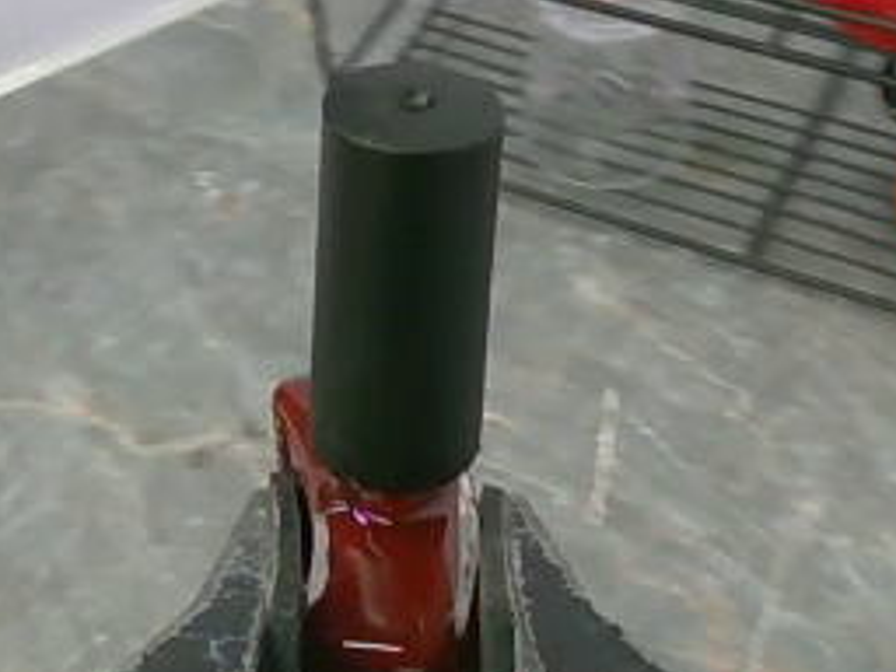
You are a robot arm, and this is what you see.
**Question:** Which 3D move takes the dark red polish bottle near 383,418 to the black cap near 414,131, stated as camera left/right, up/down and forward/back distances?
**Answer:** Right 0.3 centimeters; up 2.3 centimeters; back 1.4 centimeters.

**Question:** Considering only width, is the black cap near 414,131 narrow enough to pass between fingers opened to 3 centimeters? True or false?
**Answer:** True.

